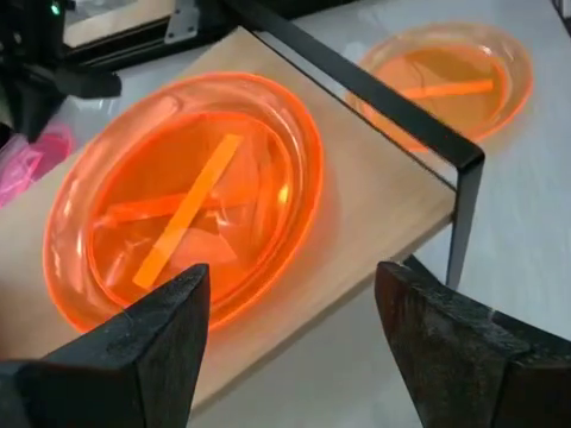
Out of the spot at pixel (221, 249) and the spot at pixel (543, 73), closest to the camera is the spot at pixel (221, 249).
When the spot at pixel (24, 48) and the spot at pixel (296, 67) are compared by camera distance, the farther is the spot at pixel (24, 48).
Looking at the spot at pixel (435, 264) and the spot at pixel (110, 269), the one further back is the spot at pixel (435, 264).
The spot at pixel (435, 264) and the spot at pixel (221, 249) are 7.3 inches apart.
